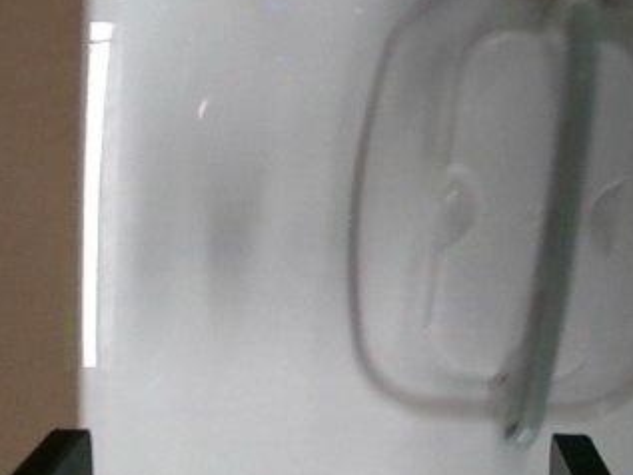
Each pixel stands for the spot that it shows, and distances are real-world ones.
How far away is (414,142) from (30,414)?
0.26 metres

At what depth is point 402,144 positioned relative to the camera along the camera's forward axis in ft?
0.70

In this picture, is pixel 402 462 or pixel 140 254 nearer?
pixel 140 254

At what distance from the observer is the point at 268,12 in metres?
0.20

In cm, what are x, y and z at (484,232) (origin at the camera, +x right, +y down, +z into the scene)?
(4.9, -0.2, 22.2)

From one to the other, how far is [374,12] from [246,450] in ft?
0.44

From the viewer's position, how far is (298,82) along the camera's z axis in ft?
0.68

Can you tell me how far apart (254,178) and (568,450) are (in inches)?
4.42

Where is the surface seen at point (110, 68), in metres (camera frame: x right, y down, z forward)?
(-0.054, -0.045, 0.206)

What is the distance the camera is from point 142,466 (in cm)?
24.4

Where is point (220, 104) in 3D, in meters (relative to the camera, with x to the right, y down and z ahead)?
(-0.026, -0.036, 0.210)

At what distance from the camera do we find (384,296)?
22.8 cm

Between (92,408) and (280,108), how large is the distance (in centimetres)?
10.5

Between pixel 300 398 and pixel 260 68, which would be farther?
pixel 300 398

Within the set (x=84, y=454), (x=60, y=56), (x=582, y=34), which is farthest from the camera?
(x=60, y=56)

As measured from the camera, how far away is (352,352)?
0.23 m

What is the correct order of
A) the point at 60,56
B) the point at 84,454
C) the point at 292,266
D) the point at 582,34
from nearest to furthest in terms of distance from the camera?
the point at 84,454
the point at 582,34
the point at 292,266
the point at 60,56

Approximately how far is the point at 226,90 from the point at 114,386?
0.09m

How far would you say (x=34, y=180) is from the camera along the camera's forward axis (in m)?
0.33

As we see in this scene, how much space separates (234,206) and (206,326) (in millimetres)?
37

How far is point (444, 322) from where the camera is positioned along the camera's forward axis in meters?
0.23

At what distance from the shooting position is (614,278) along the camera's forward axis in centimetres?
22.8

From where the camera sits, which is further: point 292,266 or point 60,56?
point 60,56
